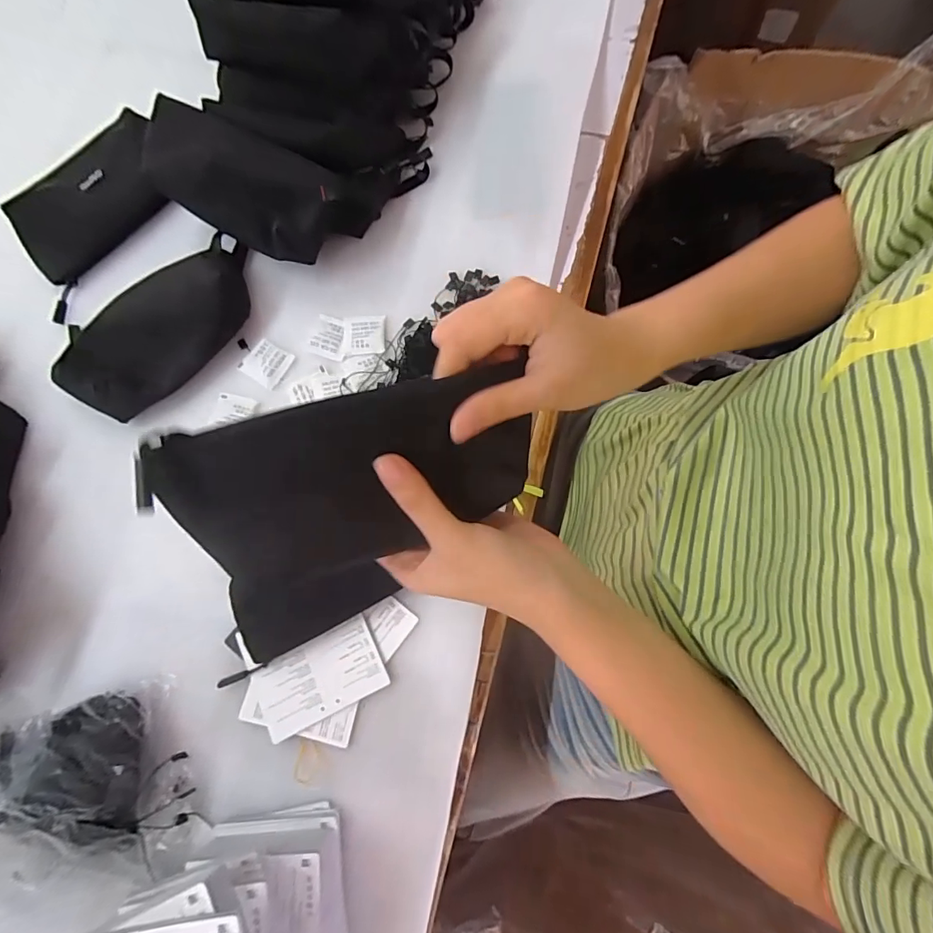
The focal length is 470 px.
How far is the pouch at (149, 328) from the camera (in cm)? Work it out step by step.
Edge pixels: (53, 382), (246, 254)
Real span ≈ 21.2 cm
Span in pixels = √((246 − 53)² + (382 − 254)²) = 232 px
Distance from the camera = focal length × real span ÷ span in pixels = 470 × 21.2 ÷ 232 = 42.9 cm
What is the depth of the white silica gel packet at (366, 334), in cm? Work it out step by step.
Edge pixels: (343, 336), (385, 336)
Real span ≈ 4.0 cm
Span in pixels = 385 − 343 = 42 px
Distance from the camera = focal length × real span ÷ span in pixels = 470 × 4.0 ÷ 42 = 44.8 cm
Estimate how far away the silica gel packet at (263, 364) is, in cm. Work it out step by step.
Edge pixels: (249, 351), (285, 375)
Real span ≈ 4.1 cm
Span in pixels = √((285 − 249)² + (375 − 351)²) = 43 px
Distance from the camera = focal length × real span ÷ span in pixels = 470 × 4.1 ÷ 43 = 44.8 cm
